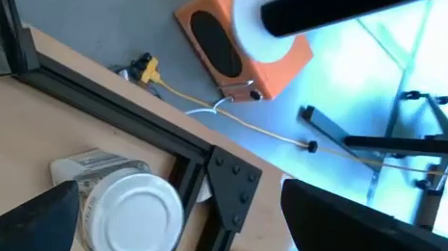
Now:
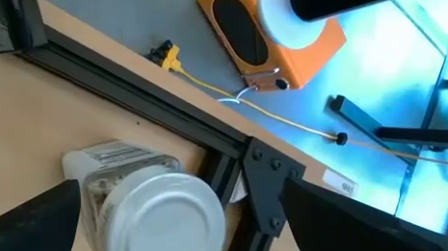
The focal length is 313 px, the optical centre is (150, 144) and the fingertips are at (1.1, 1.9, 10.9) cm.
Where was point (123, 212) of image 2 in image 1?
[102, 204]
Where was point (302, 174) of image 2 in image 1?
[258, 178]
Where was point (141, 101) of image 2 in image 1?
[118, 115]
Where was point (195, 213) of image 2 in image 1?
[158, 204]
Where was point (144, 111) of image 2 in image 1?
[121, 123]
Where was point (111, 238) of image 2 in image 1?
[93, 224]
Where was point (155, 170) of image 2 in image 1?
[127, 172]
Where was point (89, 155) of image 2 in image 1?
[74, 161]
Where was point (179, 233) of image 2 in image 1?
[146, 219]
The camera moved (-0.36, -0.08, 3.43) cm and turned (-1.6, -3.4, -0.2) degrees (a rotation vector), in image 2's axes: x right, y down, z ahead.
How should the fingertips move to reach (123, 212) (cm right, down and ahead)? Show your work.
Match in image 1: (102, 204)
Lens distortion: small
Without the rotation = (102, 204) rotated by (1.6, 3.4, 0.2) degrees = (121, 194)
Shift in y = 194 - 212 = -18 px
Pixels from centre = 194 - 144 = 50 px
Depth = (focal length · move down - pixels from centre · move ahead) / shift = (313 · (-0.08) - 50 · 3.43) / (-18) = (-25.04 - 171.5) / (-18) = -196.54 / (-18) = 10.9 cm
Right of the camera = (x - centre x) · depth / focal length = (123 - 150) · 10.9 / 313 = -0.9 cm
Down from the camera = (y - centre y) · depth / focal length = (212 - 144) · 10.9 / 313 = 2.4 cm
From the fingertips = (right, down, depth) - fingertips = (-0.9, 2.4, 10.9) - (1.1, 1.9, 10.9) = (-2.0, 0.5, 0.0) cm
Would closing now pinch that exact spot? yes
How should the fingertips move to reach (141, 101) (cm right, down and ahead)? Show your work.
Match in image 1: (118, 115)
Lens distortion: small
Without the rotation = (118, 115) rotated by (1.6, 3.4, 0.2) degrees = (137, 106)
Shift in y = 106 - 101 = 5 px, too small to triangulate
Depth by eye ≈ 20.1 cm
Right of the camera = (x - centre x) · depth / focal length = (141 - 150) · 20.1 / 313 = -0.6 cm
Down from the camera = (y - centre y) · depth / focal length = (101 - 144) · 20.1 / 313 = -2.8 cm
From the fingertips = (right, down, depth) - fingertips = (-0.6, -2.8, 20.1) - (1.1, 1.9, 10.9) = (-1.7, -4.7, 9.2) cm
Would closing now pinch that exact spot? no
